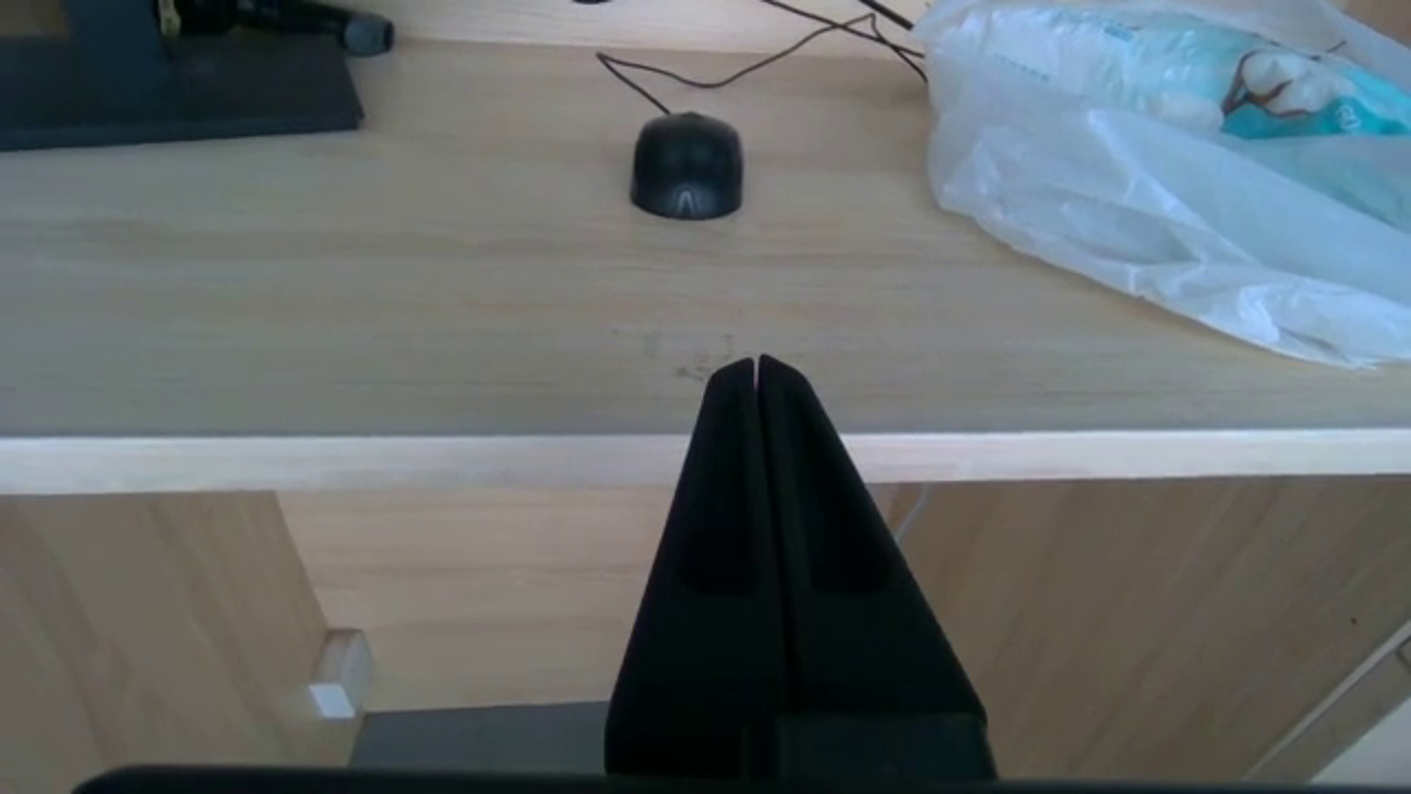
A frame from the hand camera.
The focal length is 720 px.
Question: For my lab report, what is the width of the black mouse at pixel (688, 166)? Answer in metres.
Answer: About 0.051 metres, judging by the image.

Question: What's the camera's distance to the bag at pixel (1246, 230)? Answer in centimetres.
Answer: Roughly 26.3 centimetres from the viewpoint.

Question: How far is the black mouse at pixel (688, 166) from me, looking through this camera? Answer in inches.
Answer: It's about 13.0 inches away.

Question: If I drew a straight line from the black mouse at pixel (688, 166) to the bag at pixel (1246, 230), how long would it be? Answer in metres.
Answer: The distance is about 0.226 metres.

